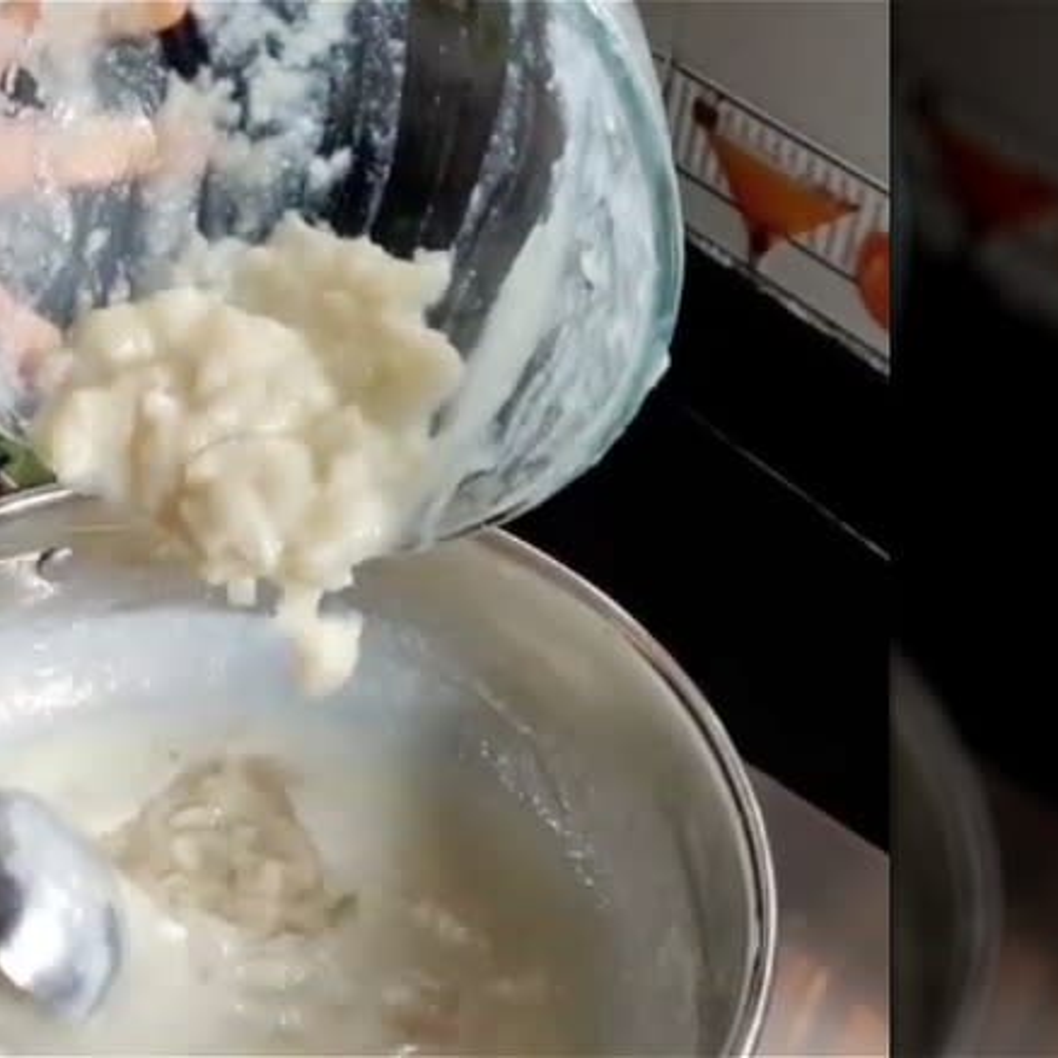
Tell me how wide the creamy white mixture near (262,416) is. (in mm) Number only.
91
